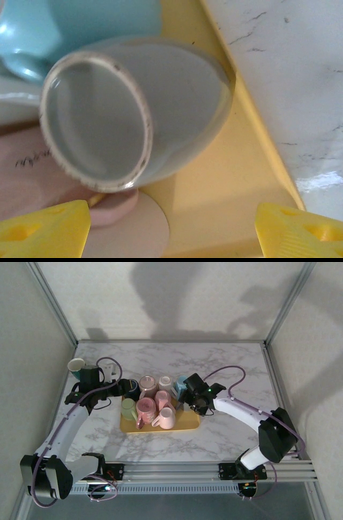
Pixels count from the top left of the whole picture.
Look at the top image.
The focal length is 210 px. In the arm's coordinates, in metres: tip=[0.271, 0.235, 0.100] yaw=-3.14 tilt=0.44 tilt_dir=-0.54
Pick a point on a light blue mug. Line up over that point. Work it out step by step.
Light blue mug: pixel (80, 27)
Going straight down, the gripper lands at: (212, 155)
Error right in the image ≈ -0.050 m
Error up in the image ≈ 0.082 m
Image right, in the arm's axes = (cos(yaw), sin(yaw)) = (cos(-3.14), sin(-3.14)) = (-1.000, -0.002)
Image up, in the arm's axes = (-sin(yaw), cos(yaw)) = (0.002, -1.000)
Move = error right * image right + error up * image up = -0.050 * (-1.000, -0.002) + 0.082 * (0.002, -1.000) = (0.050, -0.082) m
Target = tip + move = (0.271, 0.235) + (0.050, -0.082) = (0.321, 0.153) m
Distance to move = sqrt(0.050^2 + (-0.082)^2) = 0.096 m
Lined up already (within 0.02 m)? 0.096 >= 0.02, so no
